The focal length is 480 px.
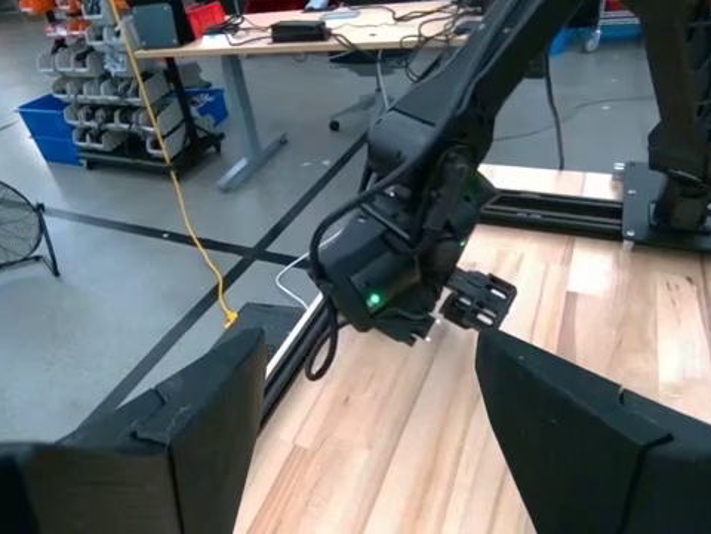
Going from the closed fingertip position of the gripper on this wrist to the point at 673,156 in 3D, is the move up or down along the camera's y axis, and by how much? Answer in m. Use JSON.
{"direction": "up", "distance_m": 0.143}

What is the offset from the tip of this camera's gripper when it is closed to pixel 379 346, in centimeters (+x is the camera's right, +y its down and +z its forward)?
(2.2, 6.9, 43.4)

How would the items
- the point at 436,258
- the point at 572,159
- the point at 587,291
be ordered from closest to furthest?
1. the point at 436,258
2. the point at 587,291
3. the point at 572,159

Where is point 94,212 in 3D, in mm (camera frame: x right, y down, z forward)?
(-1532, -317, 2721)

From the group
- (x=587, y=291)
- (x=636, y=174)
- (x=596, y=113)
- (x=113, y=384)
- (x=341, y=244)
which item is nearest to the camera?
(x=341, y=244)

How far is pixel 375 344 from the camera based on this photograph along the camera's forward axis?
547 mm

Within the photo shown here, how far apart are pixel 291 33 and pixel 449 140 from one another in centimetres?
200.1

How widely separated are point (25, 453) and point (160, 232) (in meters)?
2.633

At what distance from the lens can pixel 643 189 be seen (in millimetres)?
694

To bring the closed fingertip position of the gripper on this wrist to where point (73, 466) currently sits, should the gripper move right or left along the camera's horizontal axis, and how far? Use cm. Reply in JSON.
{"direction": "left", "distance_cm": 2.9}

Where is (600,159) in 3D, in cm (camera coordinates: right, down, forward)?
(127.1, -55.8, 254.9)

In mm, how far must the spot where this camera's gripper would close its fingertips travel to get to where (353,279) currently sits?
241

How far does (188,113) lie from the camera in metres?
2.901

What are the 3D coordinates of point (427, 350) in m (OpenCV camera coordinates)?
(0.078, 0.092, 0.531)

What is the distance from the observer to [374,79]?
3.910m

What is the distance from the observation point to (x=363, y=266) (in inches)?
13.83

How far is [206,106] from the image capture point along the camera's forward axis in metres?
3.296

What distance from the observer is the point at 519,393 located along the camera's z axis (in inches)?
3.45

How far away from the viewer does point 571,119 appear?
9.681ft

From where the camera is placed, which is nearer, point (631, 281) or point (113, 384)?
point (631, 281)

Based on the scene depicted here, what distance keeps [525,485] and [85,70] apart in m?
3.260

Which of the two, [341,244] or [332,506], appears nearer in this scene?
[341,244]

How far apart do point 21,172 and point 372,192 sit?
12.571 feet

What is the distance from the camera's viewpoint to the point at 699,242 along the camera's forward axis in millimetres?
591

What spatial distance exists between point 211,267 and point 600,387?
220.8 centimetres

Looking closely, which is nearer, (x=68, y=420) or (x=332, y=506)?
(x=332, y=506)

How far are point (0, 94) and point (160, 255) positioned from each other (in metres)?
3.692
